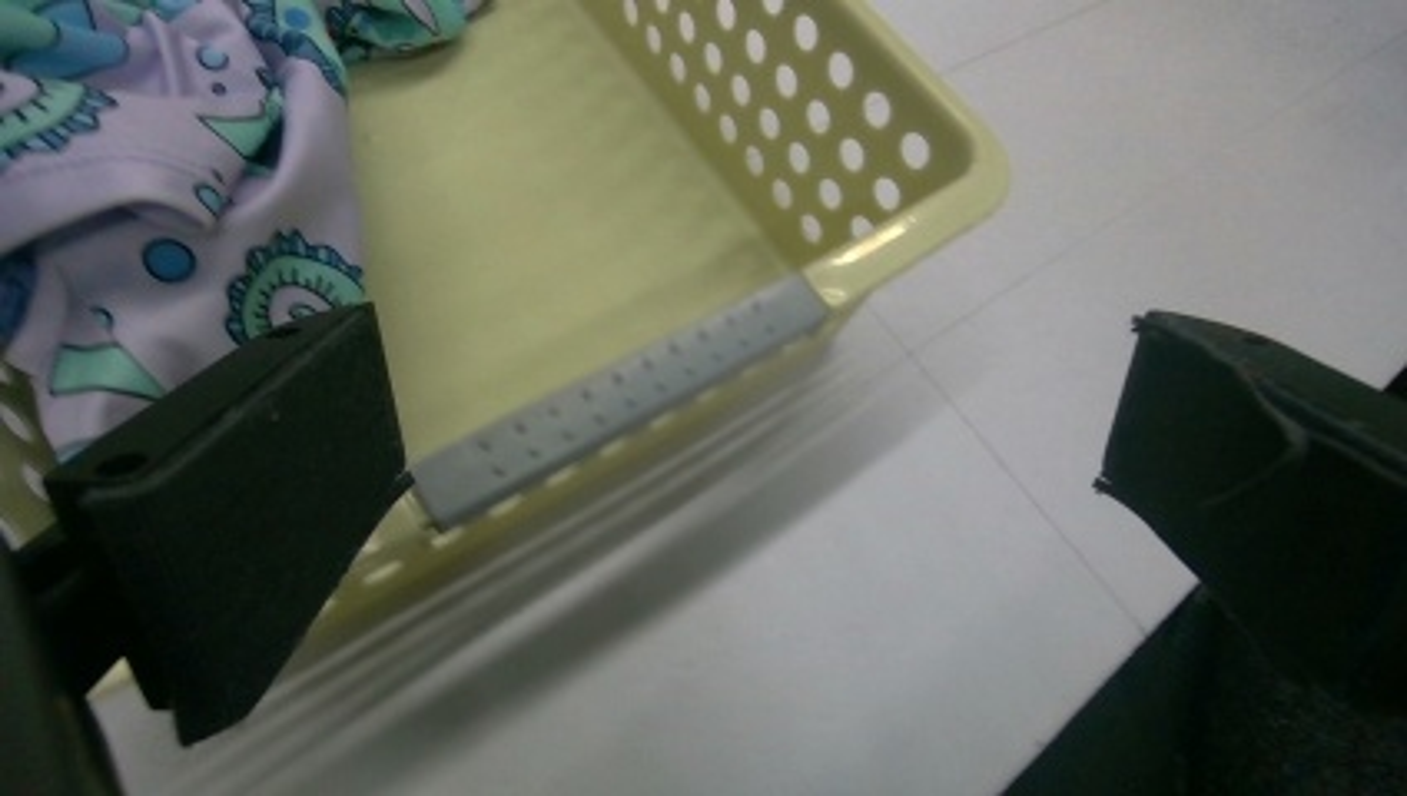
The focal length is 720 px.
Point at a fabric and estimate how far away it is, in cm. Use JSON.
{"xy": [177, 190], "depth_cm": 12.9}
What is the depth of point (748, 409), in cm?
21.4
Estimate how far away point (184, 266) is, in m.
0.132
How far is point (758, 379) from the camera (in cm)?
21.0
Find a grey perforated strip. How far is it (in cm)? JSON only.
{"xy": [516, 452], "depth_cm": 11.2}
